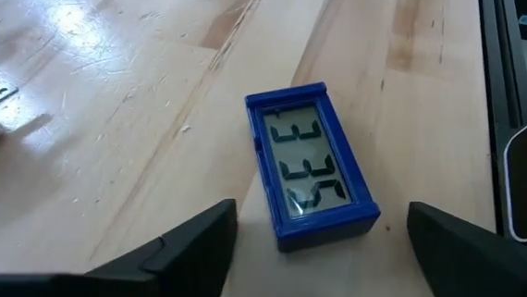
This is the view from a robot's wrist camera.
> How far is the small blue digital clock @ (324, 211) from my fingertips, in m? Leave out the unit.
0.017
